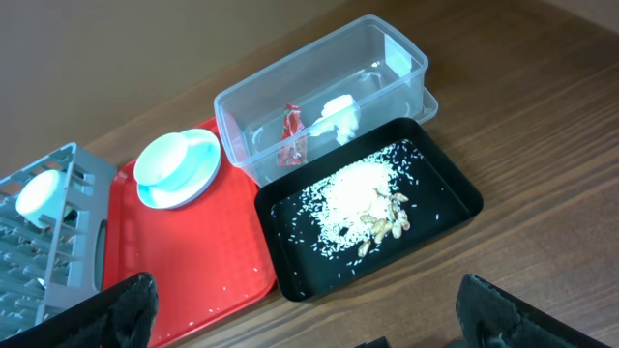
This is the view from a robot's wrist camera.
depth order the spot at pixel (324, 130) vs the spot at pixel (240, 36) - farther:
The spot at pixel (240, 36).
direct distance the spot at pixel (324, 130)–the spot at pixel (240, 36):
44 cm.
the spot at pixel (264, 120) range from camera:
60 cm.
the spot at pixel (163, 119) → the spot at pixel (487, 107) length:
67 cm.
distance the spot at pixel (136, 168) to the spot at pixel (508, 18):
72 cm.
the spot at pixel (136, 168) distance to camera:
57 cm.
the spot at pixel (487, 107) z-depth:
47 cm.
